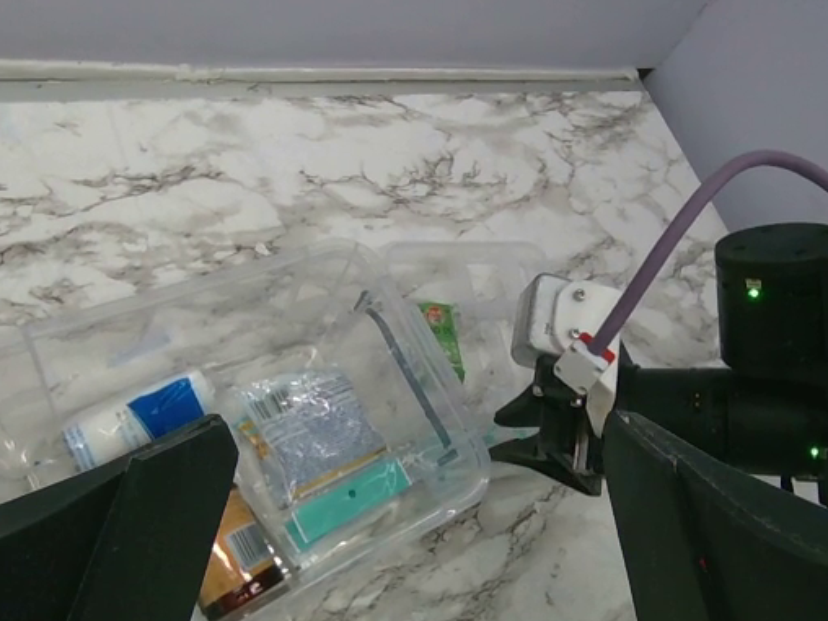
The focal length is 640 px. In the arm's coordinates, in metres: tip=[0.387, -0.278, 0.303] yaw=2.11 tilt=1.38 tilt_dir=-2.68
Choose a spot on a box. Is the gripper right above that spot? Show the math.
Box: at (409, 486)
Where the gripper would land: (265, 575)
Offset right in the picture ≈ 0.095 m
Offset up in the picture ≈ 0.069 m
Picture right, in the arm's axes = (cos(yaw), sin(yaw)) = (cos(2.11), sin(2.11)) = (-0.513, 0.858)
Picture up, in the arm's axes = (-sin(yaw), cos(yaw)) = (-0.858, -0.513)
Move = offset right × picture right + offset up × picture up = 0.095 × (-0.513, 0.858) + 0.069 × (-0.858, -0.513) = (-0.108, 0.046) m
New position = tip + move = (0.387, -0.278) + (-0.108, 0.046) = (0.279, -0.232) m
Length of the move = √((-0.108)² + 0.046²) = 0.117 m
Lined up (within 0.02 m)? 0.117 ≥ 0.02, so no
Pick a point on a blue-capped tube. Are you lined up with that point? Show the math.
Blue-capped tube: at (132, 421)
Where the gripper would land: (265, 575)
Offset right in the picture ≈ -0.084 m
Offset up in the picture ≈ 0.080 m
Picture right, in the arm's axes = (cos(yaw), sin(yaw)) = (cos(2.11), sin(2.11)) = (-0.513, 0.858)
Picture up, in the arm's axes = (-sin(yaw), cos(yaw)) = (-0.858, -0.513)
Move = offset right × picture right + offset up × picture up = -0.084 × (-0.513, 0.858) + 0.080 × (-0.858, -0.513) = (-0.026, -0.113) m
New position = tip + move = (0.387, -0.278) + (-0.026, -0.113) = (0.361, -0.391) m
Length of the move = √((-0.026)² + (-0.113)²) = 0.116 m
Lined up (within 0.02 m)? 0.116 ≥ 0.02, so no
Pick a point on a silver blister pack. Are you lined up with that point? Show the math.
Silver blister pack: at (312, 421)
Where the gripper would land: (265, 575)
Offset right in the picture ≈ 0.016 m
Offset up in the picture ≈ 0.089 m
Picture right, in the arm's axes = (cos(yaw), sin(yaw)) = (cos(2.11), sin(2.11)) = (-0.513, 0.858)
Picture up, in the arm's axes = (-sin(yaw), cos(yaw)) = (-0.858, -0.513)
Move = offset right × picture right + offset up × picture up = 0.016 × (-0.513, 0.858) + 0.089 × (-0.858, -0.513) = (-0.085, -0.032) m
New position = tip + move = (0.387, -0.278) + (-0.085, -0.032) = (0.302, -0.310) m
Length of the move = √((-0.085)² + (-0.032)²) = 0.091 m
Lined up (within 0.02 m)? 0.091 ≥ 0.02, so no
